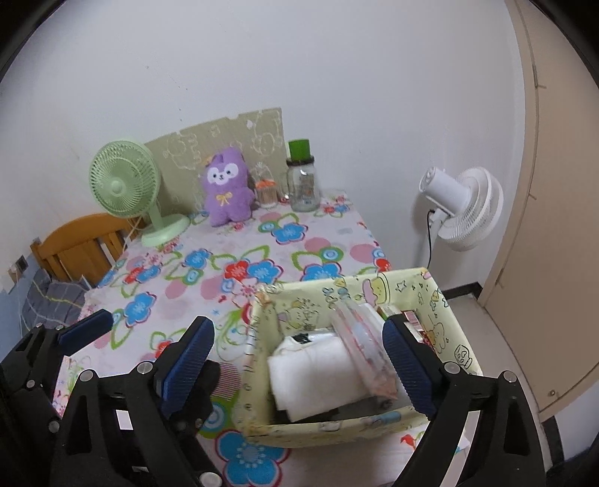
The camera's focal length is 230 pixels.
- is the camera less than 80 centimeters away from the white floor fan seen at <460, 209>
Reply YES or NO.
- YES
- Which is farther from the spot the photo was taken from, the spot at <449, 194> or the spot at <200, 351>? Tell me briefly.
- The spot at <449, 194> sits farther back.
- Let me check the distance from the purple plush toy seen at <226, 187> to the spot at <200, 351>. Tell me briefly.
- I get 54.7 centimeters.
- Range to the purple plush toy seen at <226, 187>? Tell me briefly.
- I'd estimate 56.9 centimeters.
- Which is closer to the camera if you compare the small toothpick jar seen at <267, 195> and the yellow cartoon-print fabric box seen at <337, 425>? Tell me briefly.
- The yellow cartoon-print fabric box sits closer.
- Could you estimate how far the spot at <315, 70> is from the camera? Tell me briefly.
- About 49.2 centimeters.
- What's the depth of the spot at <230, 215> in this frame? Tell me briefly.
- It's about 58.9 centimeters away.
